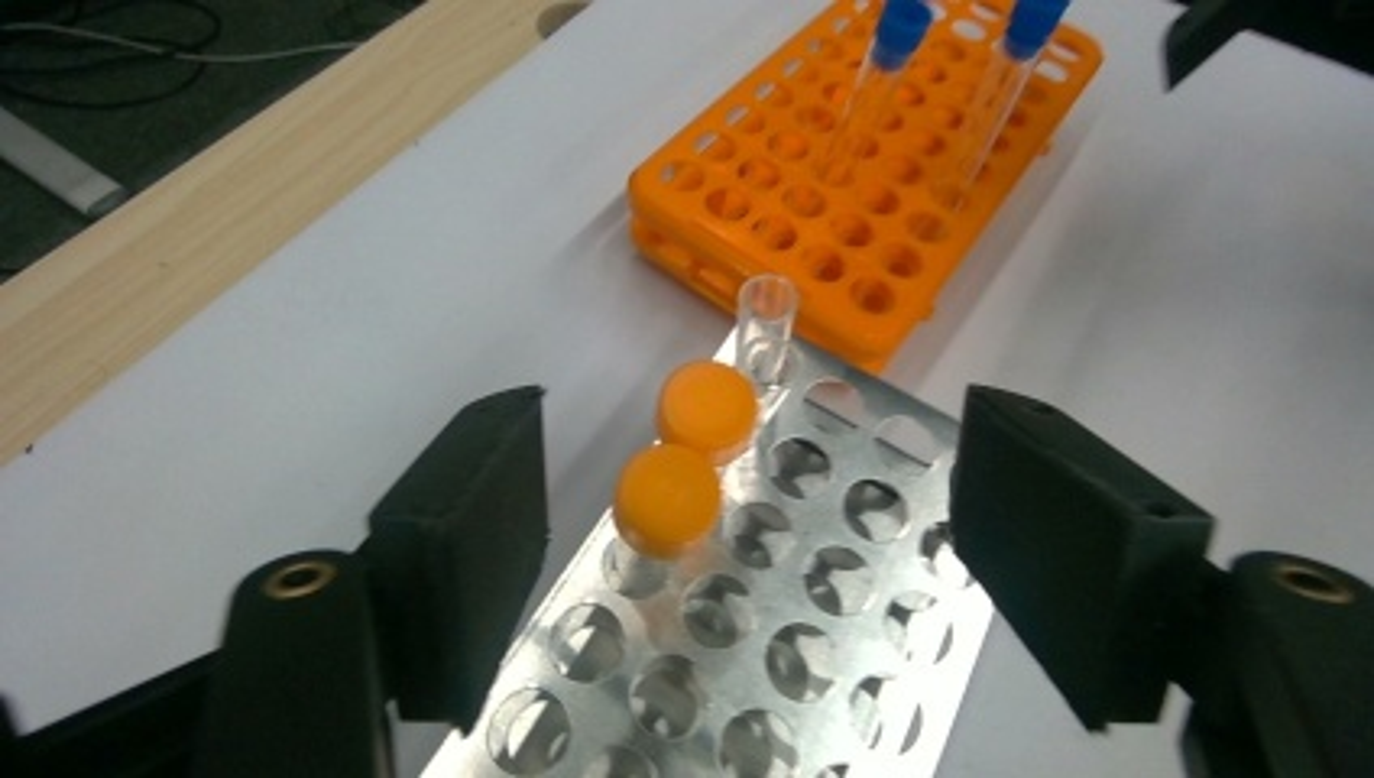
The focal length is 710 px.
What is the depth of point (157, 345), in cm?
30.4
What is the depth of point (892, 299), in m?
0.26
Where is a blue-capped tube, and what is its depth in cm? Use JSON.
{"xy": [866, 92], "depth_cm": 24.7}
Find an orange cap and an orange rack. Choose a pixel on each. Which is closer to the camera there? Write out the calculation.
Orange cap: at (669, 484), depth ≈ 13.5 cm
Orange rack: at (740, 218), depth ≈ 28.7 cm
Compare the depths: 13.5 < 28.7
Answer: orange cap
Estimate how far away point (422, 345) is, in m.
0.29
